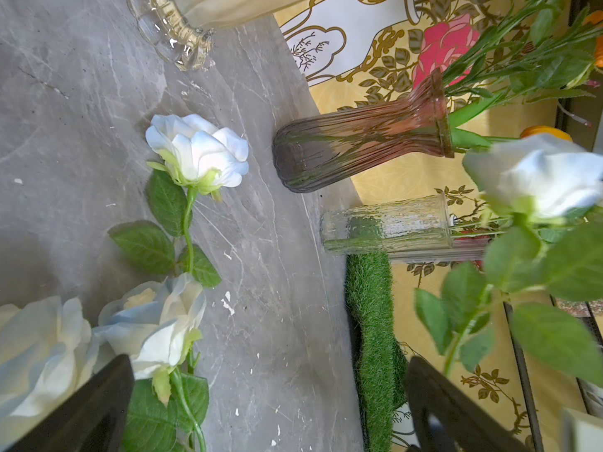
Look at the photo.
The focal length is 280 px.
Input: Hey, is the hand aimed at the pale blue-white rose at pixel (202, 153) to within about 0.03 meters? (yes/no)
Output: no
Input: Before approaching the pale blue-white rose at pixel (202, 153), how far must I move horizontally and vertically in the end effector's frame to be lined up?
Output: left: 0.049 meters, then up: 0.029 meters
